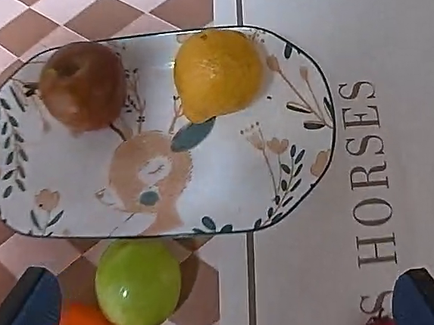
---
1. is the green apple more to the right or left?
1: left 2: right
1
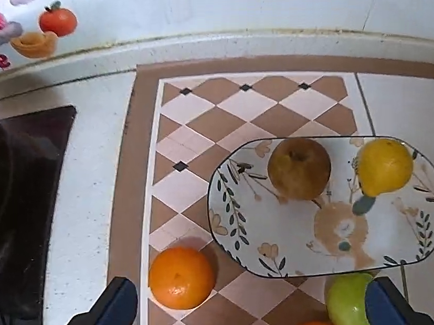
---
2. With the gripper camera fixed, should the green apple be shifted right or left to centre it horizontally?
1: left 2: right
1
